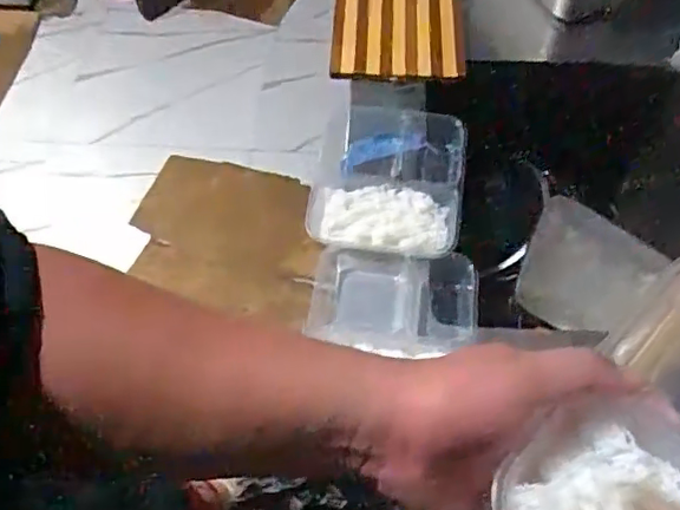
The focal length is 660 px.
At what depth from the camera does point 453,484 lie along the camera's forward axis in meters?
0.357

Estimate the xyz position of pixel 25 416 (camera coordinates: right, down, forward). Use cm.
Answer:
(-16.2, 8.3, 34.9)

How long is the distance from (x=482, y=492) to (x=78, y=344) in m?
0.232

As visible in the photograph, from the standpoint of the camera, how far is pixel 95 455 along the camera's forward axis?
36.2 cm

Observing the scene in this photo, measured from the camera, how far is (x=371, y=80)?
92.3 centimetres

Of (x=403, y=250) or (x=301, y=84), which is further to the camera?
(x=301, y=84)

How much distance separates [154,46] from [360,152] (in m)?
1.321

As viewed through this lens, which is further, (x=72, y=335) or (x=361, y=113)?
(x=361, y=113)

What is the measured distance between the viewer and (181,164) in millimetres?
1836

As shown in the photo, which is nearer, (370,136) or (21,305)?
(21,305)

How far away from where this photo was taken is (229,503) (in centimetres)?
92.0

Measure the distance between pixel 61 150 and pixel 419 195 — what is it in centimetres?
136.8

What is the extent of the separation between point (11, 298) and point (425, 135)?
61.6cm

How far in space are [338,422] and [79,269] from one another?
17.0 cm

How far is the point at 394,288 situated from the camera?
802 mm

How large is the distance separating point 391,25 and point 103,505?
87.8 centimetres

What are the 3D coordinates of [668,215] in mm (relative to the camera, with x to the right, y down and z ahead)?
(464, -56, 919)

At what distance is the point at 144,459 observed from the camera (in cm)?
36.7

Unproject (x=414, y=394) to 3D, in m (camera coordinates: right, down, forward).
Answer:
(0.039, 0.073, 0.345)

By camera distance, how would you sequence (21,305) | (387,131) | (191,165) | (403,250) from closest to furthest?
(21,305) < (403,250) < (387,131) < (191,165)

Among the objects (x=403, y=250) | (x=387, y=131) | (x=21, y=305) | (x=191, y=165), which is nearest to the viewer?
(x=21, y=305)

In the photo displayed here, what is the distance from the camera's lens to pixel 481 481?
35.1cm

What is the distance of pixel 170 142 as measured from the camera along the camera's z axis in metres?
2.035
